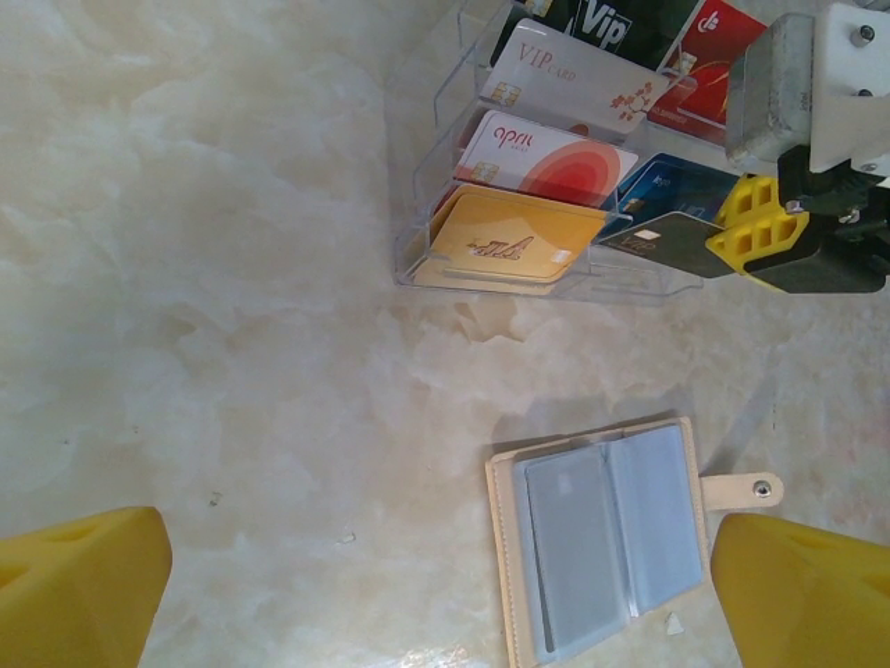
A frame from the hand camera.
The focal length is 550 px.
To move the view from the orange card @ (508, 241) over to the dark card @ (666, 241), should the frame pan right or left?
Right

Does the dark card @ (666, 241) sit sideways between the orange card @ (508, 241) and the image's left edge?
No

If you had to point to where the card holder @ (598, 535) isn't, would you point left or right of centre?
Left

